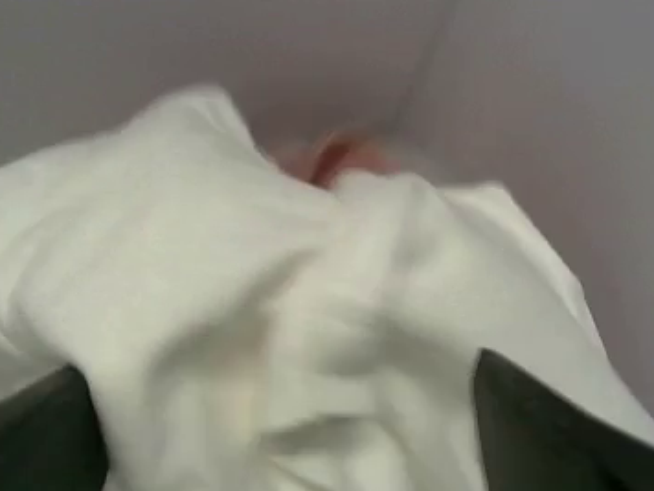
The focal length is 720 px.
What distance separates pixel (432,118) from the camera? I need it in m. Depth: 0.393 m.
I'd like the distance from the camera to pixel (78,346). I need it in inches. It's roughly 4.9 in from the lens.
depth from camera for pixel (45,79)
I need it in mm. It's about 264 mm away.
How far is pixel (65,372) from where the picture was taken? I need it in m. The depth is 0.124 m.
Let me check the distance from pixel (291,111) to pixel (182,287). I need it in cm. It's about 22.6 cm.
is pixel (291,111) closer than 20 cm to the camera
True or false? False.
